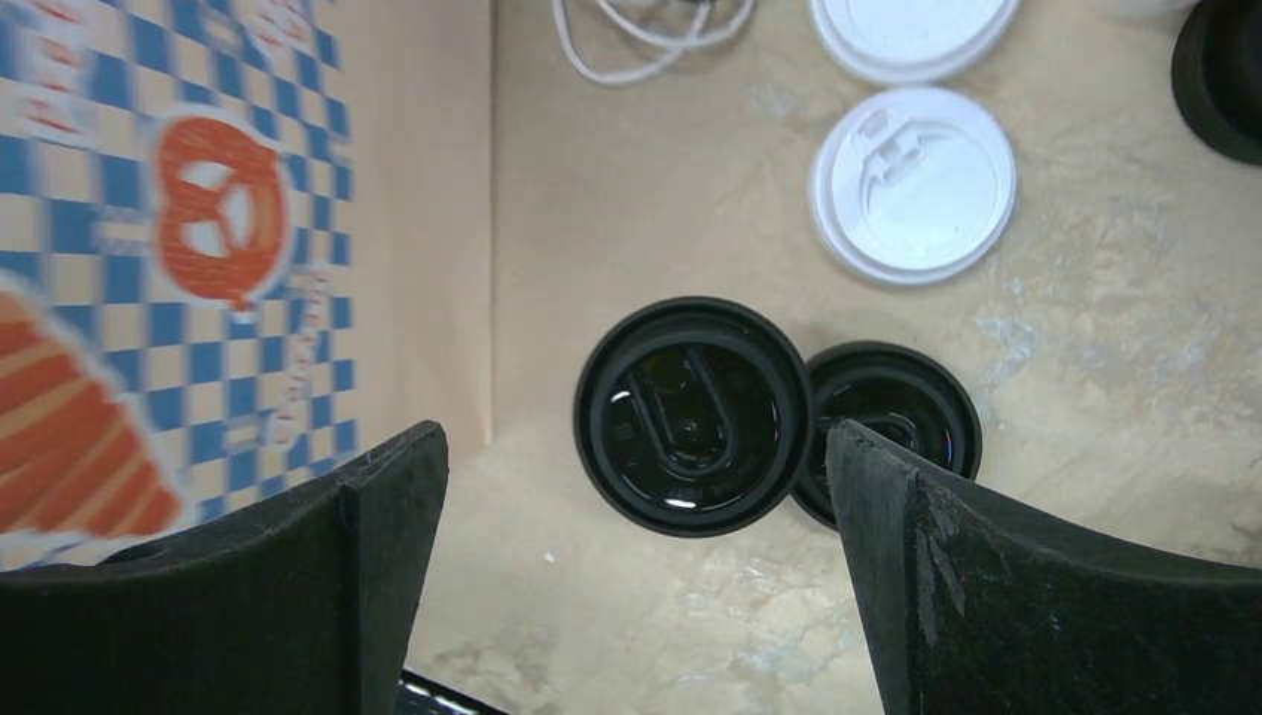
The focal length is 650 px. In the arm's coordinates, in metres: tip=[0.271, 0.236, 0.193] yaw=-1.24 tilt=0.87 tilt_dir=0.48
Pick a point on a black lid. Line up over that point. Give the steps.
Black lid: pixel (694, 432)
Spot straight below the gripper: (677, 403)
Gap right in the picture ≈ 0.006 m
Gap up in the picture ≈ -0.010 m
Picture right, in the arm's axes = (cos(yaw), sin(yaw)) = (cos(-1.24), sin(-1.24)) = (0.325, -0.946)
Picture up, in the arm's axes = (-sin(yaw), cos(yaw)) = (0.946, 0.325)
Move = gap right × picture right + gap up × picture up = 0.006 × (0.325, -0.946) + (-0.010) × (0.946, 0.325) = (-0.008, -0.009) m
Goal = tip + move = (0.271, 0.236) + (-0.008, -0.009) = (0.263, 0.227) m
Distance to move = √((-0.008)² + (-0.009)²) = 0.012 m
Lined up before the move (within 0.02 m)? 0.012 < 0.02, so yes
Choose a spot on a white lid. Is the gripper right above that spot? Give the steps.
White lid: pixel (913, 175)
Spot straight below the gripper: (677, 403)
Gap right in the picture ≈ 0.096 m
Gap up in the picture ≈ 0.095 m
Picture right, in the arm's axes = (cos(yaw), sin(yaw)) = (cos(-1.24), sin(-1.24)) = (0.325, -0.946)
Picture up, in the arm's axes = (-sin(yaw), cos(yaw)) = (0.946, 0.325)
Move = gap right × picture right + gap up × picture up = 0.096 × (0.325, -0.946) + 0.095 × (0.946, 0.325) = (0.121, -0.060) m
Goal = tip + move = (0.271, 0.236) + (0.121, -0.060) = (0.392, 0.176) m
Distance to move = √(0.121² + (-0.060)²) = 0.135 m
Lined up (within 0.02 m)? 0.135 ≥ 0.02, so no
